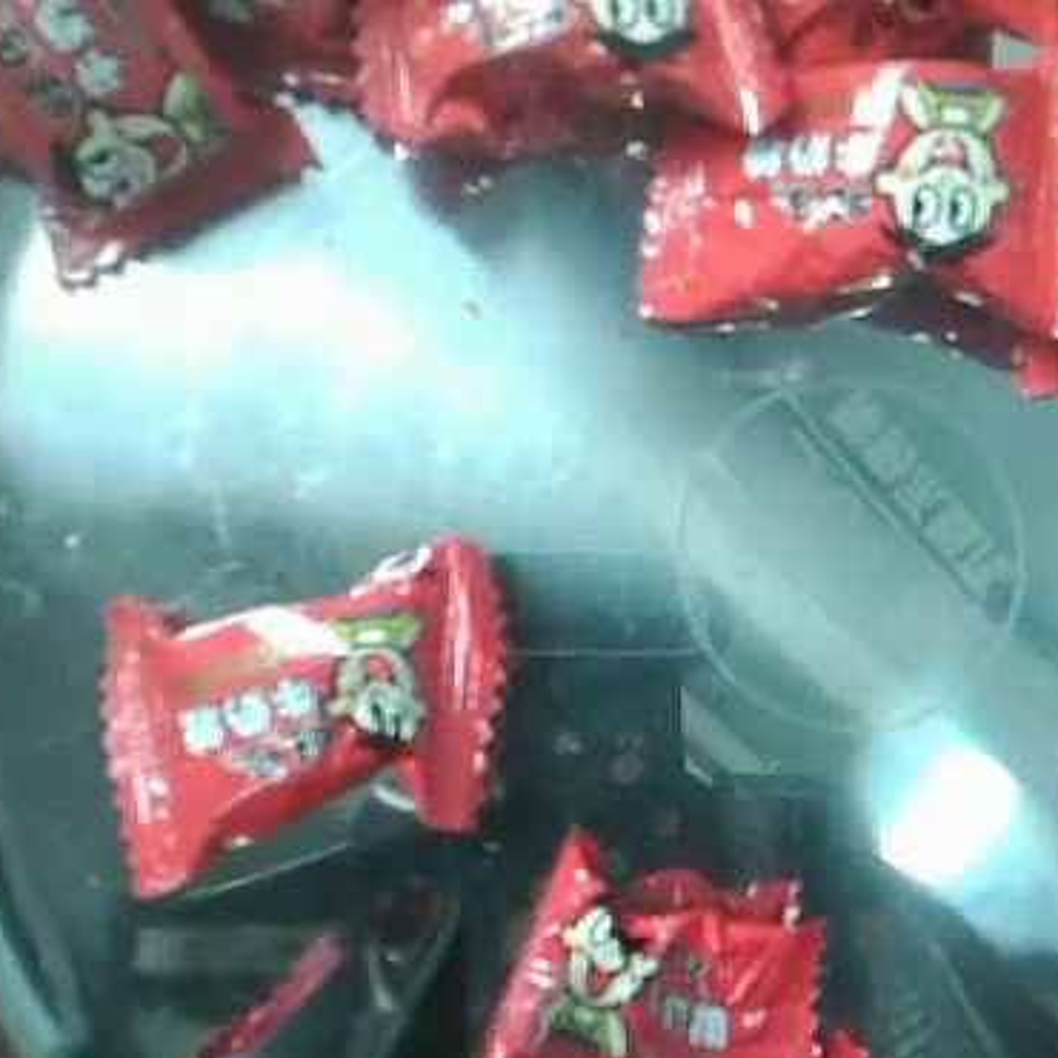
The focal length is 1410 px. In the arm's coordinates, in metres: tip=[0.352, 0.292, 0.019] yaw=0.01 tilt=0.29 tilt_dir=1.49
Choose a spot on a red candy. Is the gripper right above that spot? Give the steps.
Red candy: pixel (247, 716)
Going straight down, the gripper lands at: (672, 947)
Gap right in the picture ≈ -0.040 m
Gap up in the picture ≈ 0.022 m
Picture right, in the arm's axes = (cos(yaw), sin(yaw)) = (cos(0.01), sin(0.01)) = (1.000, 0.010)
Picture up, in the arm's axes = (-sin(yaw), cos(yaw)) = (-0.010, 1.000)
Move = gap right × picture right + gap up × picture up = -0.040 × (1.000, 0.010) + 0.022 × (-0.010, 1.000) = (-0.040, 0.022) m
Target = tip + move = (0.352, 0.292) + (-0.040, 0.022) = (0.312, 0.314) m
Length of the move = √((-0.040)² + 0.022²) = 0.046 m
Lined up (within 0.02 m)? 0.046 ≥ 0.02, so no
